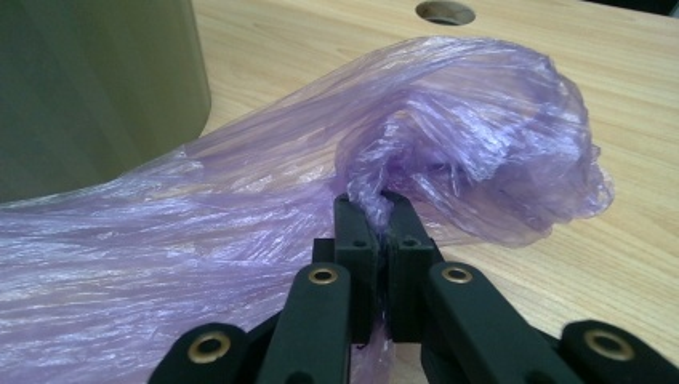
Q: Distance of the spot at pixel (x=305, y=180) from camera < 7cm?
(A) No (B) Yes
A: A
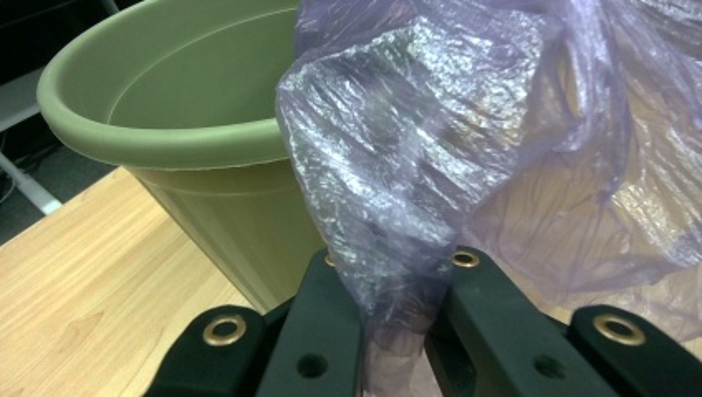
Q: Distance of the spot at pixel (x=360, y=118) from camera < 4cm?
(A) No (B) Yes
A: A
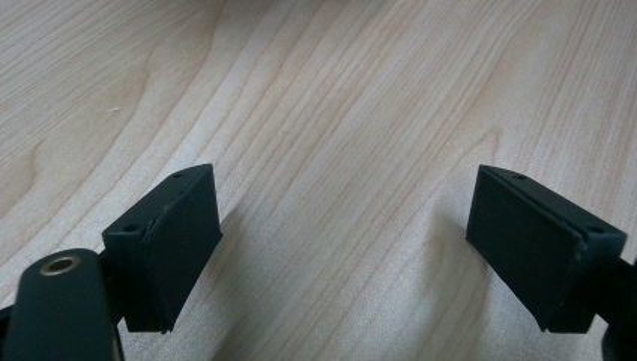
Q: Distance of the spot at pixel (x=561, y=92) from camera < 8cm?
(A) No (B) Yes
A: A
